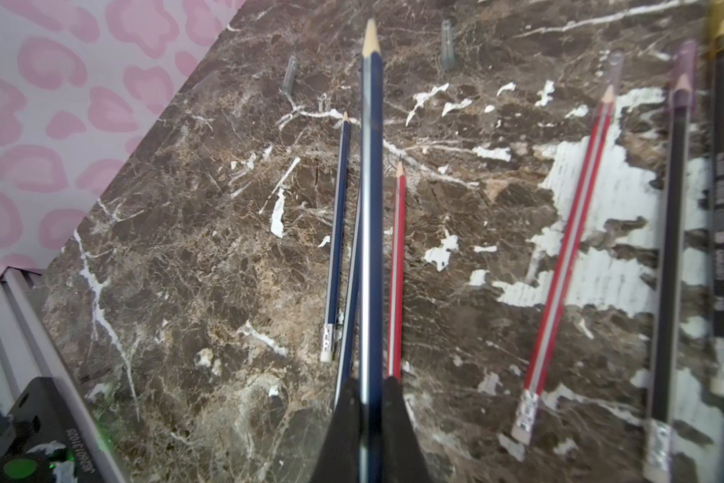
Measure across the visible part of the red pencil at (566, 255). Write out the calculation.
True size ≈ 20.8 cm
Edge pixels: (519, 441), (619, 52)
Size in the image = √((619 - 519)² + (441 - 52)²) = 402 px
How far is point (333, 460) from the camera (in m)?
0.063
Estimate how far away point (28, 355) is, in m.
0.284
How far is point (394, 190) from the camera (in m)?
0.203
